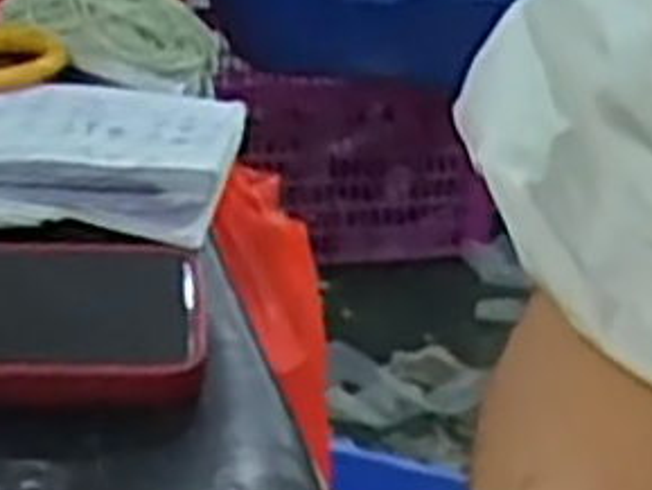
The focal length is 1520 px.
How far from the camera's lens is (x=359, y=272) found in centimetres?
238.0

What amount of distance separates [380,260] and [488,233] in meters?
0.182

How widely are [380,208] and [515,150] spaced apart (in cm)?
200.7

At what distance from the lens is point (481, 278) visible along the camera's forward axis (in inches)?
96.59

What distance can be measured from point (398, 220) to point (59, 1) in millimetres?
1634

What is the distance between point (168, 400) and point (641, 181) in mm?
173

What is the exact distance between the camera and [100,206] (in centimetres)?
55.7

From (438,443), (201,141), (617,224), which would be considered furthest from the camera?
(438,443)

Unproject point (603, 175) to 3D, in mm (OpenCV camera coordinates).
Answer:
(61, -15, 335)

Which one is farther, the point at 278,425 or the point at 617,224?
the point at 278,425

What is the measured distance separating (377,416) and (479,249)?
58.1 cm

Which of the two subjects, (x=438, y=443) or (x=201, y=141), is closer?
(x=201, y=141)

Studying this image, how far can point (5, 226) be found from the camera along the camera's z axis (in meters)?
0.546

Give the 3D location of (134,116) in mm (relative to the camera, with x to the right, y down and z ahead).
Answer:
(-82, -55, 645)

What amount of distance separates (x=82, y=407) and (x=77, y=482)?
0.031m

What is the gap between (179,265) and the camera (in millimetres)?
537

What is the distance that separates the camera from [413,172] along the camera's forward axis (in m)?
2.288

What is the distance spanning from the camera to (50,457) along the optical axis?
0.427 meters

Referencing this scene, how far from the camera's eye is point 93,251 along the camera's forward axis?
526 mm

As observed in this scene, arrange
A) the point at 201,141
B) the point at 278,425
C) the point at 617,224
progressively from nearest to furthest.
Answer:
the point at 617,224 → the point at 278,425 → the point at 201,141

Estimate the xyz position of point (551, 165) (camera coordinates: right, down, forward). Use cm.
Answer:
(4.9, -1.7, 33.0)

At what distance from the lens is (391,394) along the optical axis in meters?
1.964

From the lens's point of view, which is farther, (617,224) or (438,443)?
(438,443)
